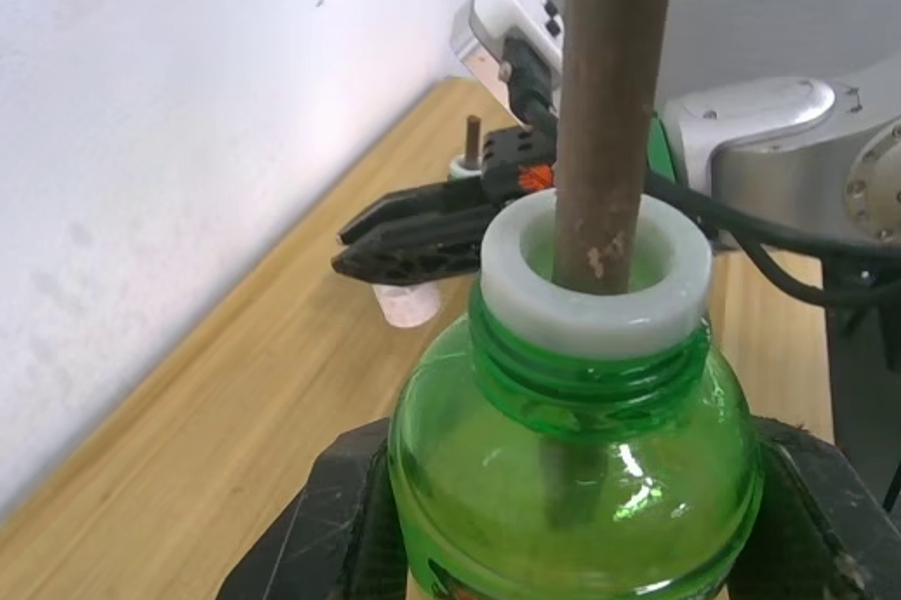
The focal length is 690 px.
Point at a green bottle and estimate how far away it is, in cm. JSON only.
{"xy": [578, 468], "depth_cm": 6.4}
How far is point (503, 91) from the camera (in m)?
0.248
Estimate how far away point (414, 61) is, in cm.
47.5
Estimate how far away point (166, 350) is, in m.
0.304
